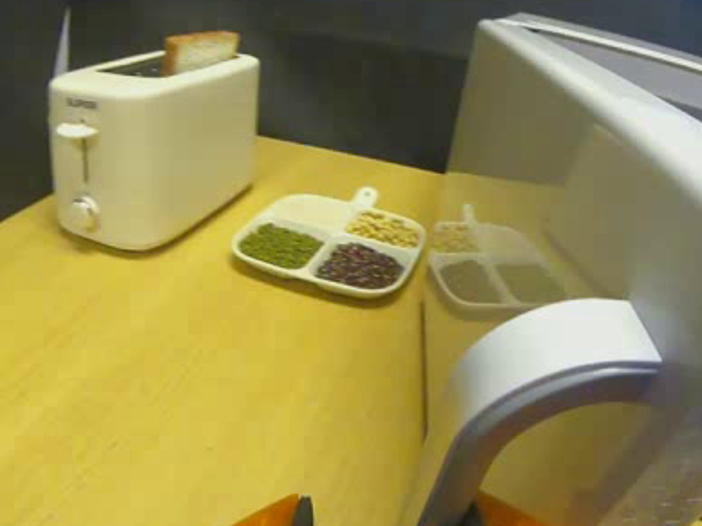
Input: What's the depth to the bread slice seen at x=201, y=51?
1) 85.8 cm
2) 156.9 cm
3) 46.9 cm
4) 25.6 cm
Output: 3)
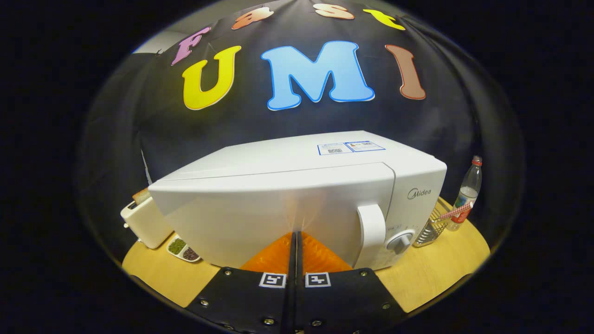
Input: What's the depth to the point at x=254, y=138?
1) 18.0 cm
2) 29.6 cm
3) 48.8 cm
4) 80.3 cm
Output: 3)
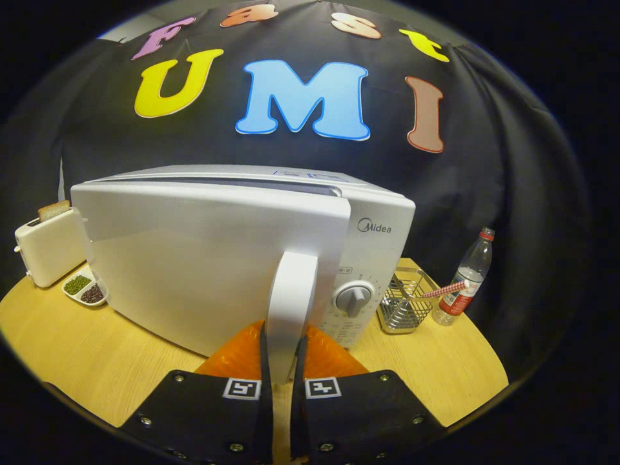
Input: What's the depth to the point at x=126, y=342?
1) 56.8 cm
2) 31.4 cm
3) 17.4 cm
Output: 3)
